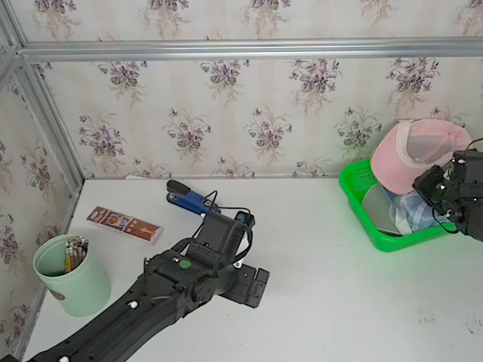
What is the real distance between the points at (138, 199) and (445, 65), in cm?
82.9
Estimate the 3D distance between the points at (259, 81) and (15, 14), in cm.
52.1
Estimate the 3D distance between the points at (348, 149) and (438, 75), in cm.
28.6
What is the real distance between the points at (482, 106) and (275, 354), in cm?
78.7
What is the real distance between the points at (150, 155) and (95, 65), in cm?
26.6
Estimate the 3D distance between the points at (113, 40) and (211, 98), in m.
0.246
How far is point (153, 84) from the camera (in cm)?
106.5
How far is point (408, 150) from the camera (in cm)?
111.3
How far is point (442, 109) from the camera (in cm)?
113.1
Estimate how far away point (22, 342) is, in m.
0.961
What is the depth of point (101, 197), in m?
1.188
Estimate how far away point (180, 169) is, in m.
1.228
